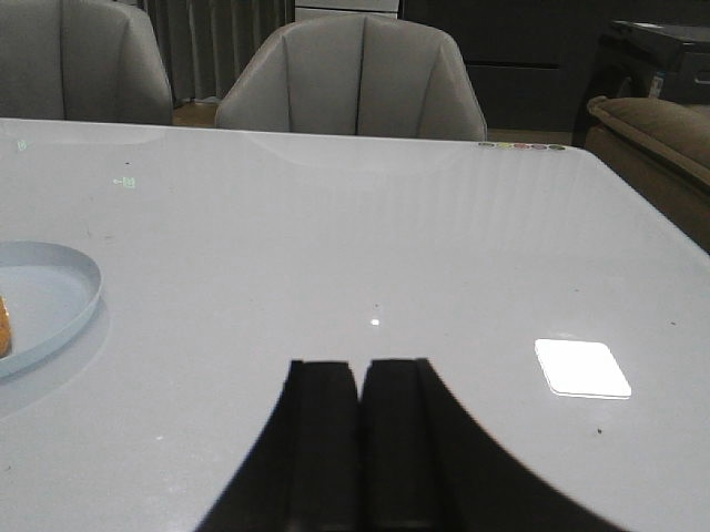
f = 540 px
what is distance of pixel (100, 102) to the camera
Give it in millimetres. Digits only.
1131

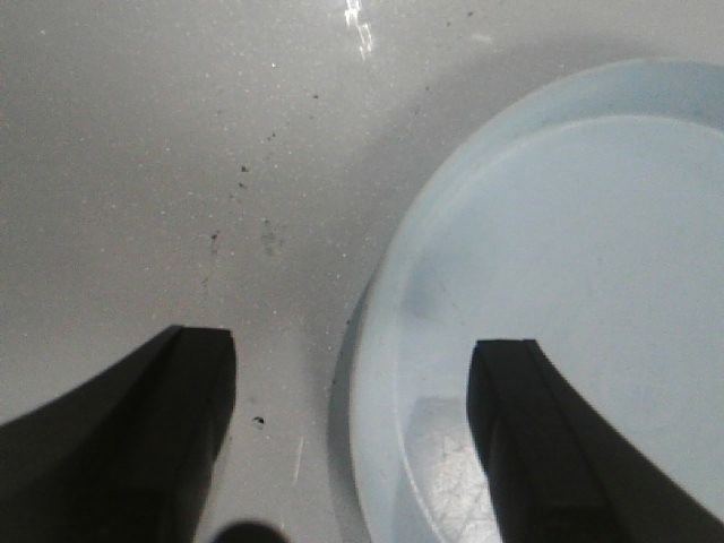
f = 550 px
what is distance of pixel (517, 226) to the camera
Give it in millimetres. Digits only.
163

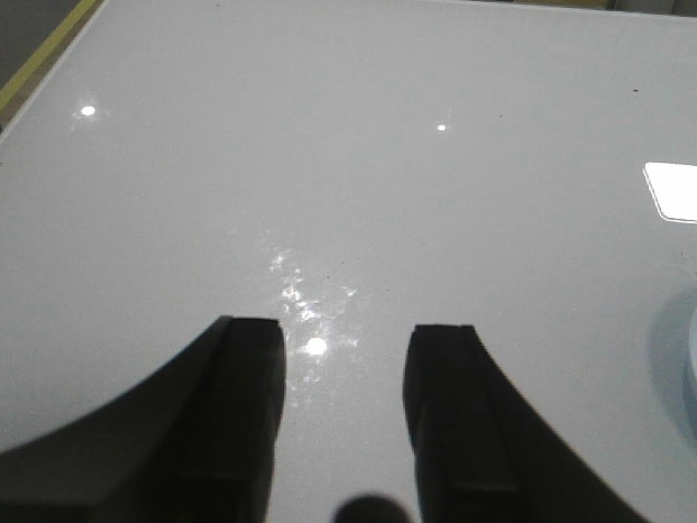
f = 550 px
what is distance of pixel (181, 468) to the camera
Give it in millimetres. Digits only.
78

